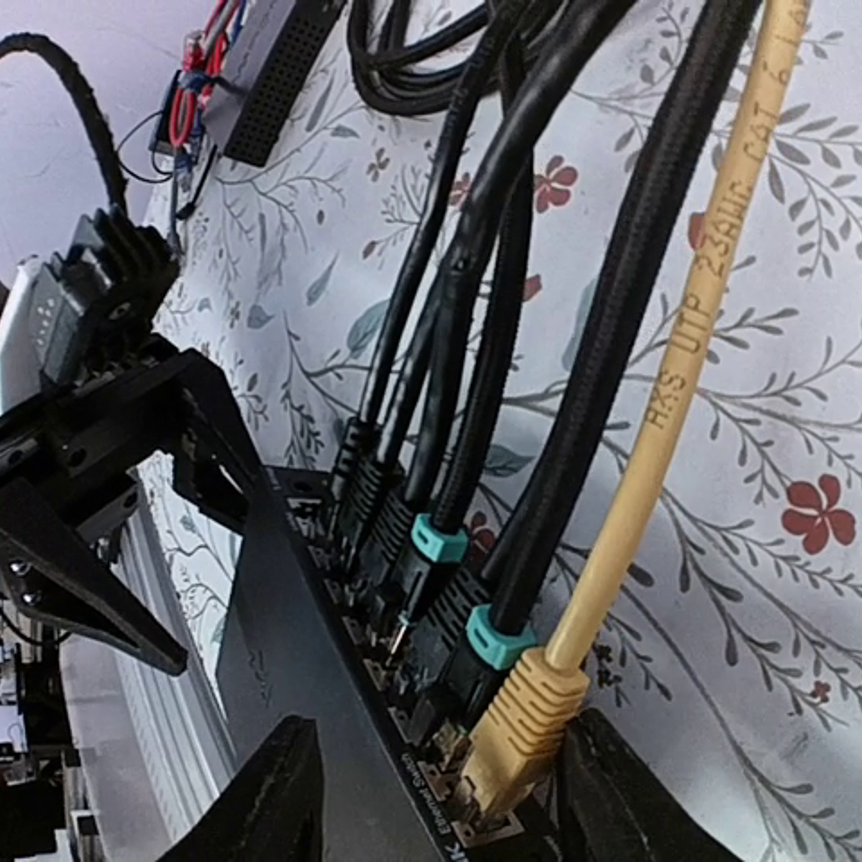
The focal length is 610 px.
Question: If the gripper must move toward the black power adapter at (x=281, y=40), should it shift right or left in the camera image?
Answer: Left.

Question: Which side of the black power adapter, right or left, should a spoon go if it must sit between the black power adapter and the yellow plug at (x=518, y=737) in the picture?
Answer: Right.

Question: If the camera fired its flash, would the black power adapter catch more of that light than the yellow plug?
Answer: No.

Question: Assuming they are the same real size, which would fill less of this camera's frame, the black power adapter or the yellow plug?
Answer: The black power adapter.

